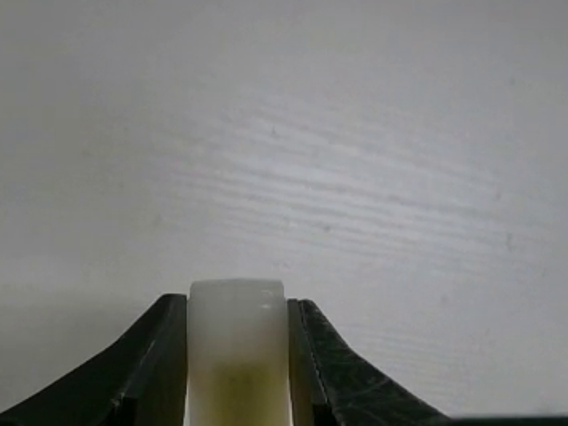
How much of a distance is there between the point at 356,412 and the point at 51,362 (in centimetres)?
16.9

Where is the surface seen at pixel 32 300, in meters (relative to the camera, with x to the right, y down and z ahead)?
(-0.089, 0.031, 0.217)

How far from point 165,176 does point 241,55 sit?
5.5 cm

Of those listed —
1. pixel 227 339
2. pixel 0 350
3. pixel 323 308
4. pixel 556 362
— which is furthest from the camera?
pixel 556 362

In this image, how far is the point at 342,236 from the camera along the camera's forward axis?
24.5cm

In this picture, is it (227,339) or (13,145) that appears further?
(13,145)

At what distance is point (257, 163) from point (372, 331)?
0.261 ft

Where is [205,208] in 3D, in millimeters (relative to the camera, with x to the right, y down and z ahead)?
(-30, -2, 234)

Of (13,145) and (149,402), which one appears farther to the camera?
(13,145)

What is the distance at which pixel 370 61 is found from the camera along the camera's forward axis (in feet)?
0.83

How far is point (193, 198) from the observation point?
0.23 metres

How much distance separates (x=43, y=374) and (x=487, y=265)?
0.583 ft

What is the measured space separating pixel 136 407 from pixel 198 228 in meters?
0.15

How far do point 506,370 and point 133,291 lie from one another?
0.15 metres

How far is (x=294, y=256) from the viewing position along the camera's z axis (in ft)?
0.79

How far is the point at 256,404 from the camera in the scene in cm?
14.1

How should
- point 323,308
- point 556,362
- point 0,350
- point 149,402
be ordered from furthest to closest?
1. point 556,362
2. point 323,308
3. point 0,350
4. point 149,402

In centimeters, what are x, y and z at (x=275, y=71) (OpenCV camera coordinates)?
(-0.4, -5.5, 24.4)

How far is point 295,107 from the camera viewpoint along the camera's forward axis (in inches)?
9.63

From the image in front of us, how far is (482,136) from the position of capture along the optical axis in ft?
0.86

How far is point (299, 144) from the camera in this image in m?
0.24

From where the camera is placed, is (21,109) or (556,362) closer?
(21,109)

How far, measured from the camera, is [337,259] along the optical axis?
244mm
